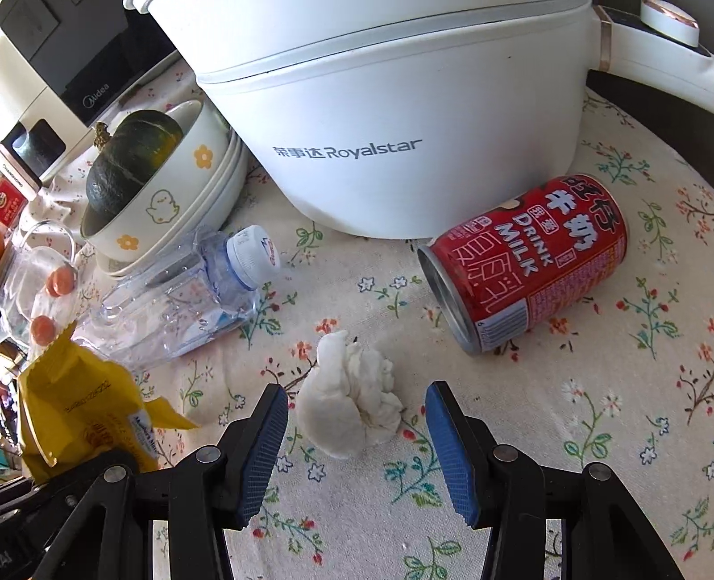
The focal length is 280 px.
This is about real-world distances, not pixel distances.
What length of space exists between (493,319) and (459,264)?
25 millimetres

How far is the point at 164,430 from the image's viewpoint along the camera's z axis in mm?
181

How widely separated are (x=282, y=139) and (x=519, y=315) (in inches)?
5.14

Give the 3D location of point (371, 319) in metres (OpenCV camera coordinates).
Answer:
(0.007, 0.013, 0.169)

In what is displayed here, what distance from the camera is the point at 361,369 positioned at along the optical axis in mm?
127

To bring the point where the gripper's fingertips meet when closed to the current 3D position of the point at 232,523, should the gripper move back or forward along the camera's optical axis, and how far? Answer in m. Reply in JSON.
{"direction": "back", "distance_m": 0.076}

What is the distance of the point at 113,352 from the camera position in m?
0.176

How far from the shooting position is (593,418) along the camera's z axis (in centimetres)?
10.2

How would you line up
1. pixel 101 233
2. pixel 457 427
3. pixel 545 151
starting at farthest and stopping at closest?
pixel 101 233 > pixel 545 151 > pixel 457 427

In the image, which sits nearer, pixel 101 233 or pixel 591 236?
pixel 591 236

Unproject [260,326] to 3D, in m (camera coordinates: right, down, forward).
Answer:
(-0.065, 0.021, 0.194)

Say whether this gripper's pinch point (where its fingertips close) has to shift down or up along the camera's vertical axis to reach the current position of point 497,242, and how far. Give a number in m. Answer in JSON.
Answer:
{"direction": "up", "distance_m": 0.058}

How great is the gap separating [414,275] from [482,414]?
86mm

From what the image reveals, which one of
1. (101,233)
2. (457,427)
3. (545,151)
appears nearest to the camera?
(457,427)

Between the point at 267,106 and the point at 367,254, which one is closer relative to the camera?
the point at 267,106

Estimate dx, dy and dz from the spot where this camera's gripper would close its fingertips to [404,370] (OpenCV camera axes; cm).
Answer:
(2.2, 0.2, 2.0)

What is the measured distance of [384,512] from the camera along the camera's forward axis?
4.65 inches

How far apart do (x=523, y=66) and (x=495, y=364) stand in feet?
0.431

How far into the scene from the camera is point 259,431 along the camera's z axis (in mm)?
80

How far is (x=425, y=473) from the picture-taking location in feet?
0.400

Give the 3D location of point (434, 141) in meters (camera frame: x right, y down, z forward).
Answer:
(0.030, -0.061, 0.105)

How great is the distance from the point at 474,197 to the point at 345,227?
3.03 inches

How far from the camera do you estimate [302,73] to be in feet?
0.282

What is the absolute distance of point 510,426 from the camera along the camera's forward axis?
118mm

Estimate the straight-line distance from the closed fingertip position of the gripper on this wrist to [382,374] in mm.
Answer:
10

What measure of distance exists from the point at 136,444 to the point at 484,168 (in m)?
0.202

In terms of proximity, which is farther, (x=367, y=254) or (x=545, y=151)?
(x=367, y=254)
